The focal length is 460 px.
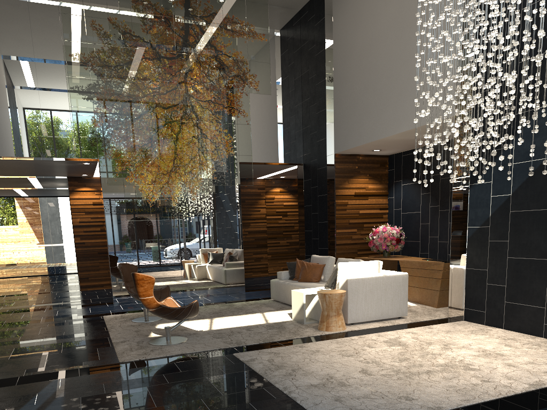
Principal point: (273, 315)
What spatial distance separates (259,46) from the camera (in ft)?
28.5

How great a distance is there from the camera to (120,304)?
9261 mm

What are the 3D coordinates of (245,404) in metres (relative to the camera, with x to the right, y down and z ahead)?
(-0.22, 0.71, 3.69)

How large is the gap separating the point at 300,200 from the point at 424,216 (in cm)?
306

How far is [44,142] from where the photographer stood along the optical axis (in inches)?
329

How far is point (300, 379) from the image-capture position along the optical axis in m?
4.21

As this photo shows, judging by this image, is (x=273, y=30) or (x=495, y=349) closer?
(x=495, y=349)

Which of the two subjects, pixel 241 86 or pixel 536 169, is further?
pixel 241 86

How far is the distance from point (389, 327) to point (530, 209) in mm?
2185

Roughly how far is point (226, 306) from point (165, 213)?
81.3 inches

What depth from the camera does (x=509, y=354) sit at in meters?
4.76

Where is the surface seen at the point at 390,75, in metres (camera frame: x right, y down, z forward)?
(1.87, -3.85, 7.36)

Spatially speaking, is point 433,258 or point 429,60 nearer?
point 429,60

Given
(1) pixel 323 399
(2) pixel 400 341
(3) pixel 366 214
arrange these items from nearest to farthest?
(1) pixel 323 399, (2) pixel 400 341, (3) pixel 366 214

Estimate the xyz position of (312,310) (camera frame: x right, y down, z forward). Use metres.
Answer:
(0.57, -0.08, 6.80)

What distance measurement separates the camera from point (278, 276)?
8.74m

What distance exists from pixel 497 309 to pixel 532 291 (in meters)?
0.57

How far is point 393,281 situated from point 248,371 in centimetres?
301

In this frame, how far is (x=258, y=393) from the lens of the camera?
393cm

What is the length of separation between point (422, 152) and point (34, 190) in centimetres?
1167

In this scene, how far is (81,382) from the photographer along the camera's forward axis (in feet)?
14.4

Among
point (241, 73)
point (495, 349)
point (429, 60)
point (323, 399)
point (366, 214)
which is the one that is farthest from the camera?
point (366, 214)

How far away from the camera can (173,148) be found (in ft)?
27.4
